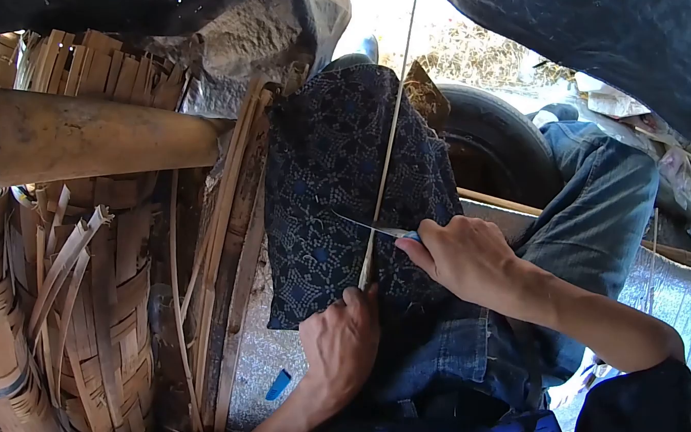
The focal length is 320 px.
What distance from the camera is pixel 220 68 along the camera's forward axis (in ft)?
2.135

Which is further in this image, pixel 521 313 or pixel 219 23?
pixel 219 23

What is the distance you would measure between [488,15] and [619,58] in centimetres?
25.3

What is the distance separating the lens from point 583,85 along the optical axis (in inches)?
30.86

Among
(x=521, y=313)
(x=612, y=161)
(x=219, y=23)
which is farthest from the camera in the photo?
(x=219, y=23)

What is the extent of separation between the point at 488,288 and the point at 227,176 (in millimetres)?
411

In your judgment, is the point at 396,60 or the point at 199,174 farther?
the point at 396,60

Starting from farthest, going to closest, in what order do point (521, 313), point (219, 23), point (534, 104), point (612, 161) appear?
point (534, 104), point (219, 23), point (612, 161), point (521, 313)

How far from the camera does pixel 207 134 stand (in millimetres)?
408

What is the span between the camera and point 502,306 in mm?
261

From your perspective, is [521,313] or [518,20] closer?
[521,313]

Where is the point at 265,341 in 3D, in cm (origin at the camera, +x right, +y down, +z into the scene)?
(-15.2, 24.2, 55.6)

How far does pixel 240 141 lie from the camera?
46.8cm

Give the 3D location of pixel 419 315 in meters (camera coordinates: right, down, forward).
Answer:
(0.082, 0.115, 0.340)

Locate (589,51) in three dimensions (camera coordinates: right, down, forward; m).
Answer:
(0.416, -0.260, 0.356)

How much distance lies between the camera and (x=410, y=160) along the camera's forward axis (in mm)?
372

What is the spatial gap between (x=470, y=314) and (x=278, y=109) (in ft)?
1.162

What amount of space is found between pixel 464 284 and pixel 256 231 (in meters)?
0.348

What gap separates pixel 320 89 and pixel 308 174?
117mm

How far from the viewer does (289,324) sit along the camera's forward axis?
14.73 inches

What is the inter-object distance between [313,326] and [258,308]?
27.6 centimetres

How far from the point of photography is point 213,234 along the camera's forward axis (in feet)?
1.693

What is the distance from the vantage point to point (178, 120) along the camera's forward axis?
34.8 centimetres
